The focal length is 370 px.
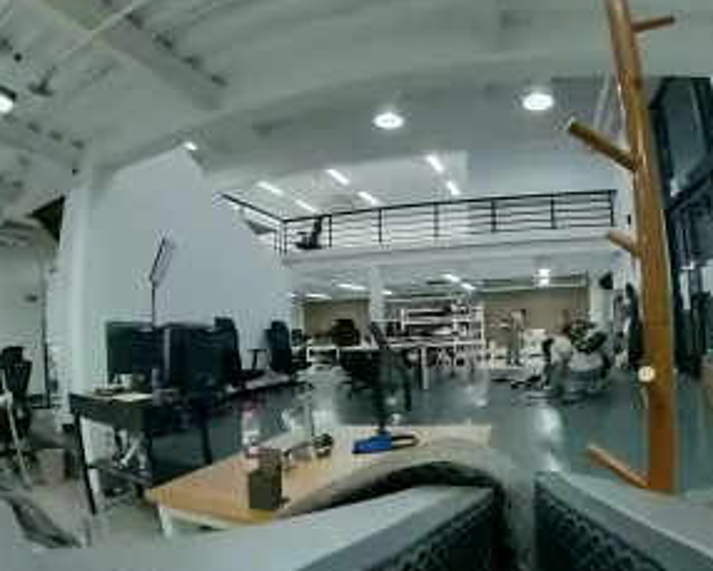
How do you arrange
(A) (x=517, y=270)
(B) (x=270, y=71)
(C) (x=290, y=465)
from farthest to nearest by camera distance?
1. (A) (x=517, y=270)
2. (B) (x=270, y=71)
3. (C) (x=290, y=465)

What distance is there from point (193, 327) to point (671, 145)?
634.1 centimetres

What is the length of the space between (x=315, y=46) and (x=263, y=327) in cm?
445.5

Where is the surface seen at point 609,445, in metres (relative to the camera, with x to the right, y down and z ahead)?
(1.666, 1.158, 2.073)

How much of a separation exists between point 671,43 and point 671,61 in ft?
0.328

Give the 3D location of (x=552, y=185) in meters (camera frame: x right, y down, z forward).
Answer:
(2.795, -1.560, 5.006)

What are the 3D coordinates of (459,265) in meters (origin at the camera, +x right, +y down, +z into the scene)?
(1.538, -0.315, 5.661)

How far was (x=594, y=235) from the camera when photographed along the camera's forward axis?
4.790m

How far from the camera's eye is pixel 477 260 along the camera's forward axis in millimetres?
5530

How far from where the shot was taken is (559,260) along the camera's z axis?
16.429ft

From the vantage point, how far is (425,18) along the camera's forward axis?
1846mm

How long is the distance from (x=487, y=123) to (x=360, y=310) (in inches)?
135.72

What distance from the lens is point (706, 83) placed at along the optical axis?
8.395ft

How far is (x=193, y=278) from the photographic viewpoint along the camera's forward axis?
16.180ft

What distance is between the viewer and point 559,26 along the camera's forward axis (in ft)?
5.286

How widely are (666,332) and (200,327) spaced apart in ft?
16.049

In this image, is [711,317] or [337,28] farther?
[711,317]

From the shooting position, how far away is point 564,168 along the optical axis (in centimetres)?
491.5

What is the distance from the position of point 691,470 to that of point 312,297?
5.913 m

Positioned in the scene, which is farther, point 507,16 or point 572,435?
point 572,435

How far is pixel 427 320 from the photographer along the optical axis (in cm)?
561.6

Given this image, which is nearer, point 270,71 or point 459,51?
point 459,51

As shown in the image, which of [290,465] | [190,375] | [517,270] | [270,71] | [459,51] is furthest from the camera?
[517,270]
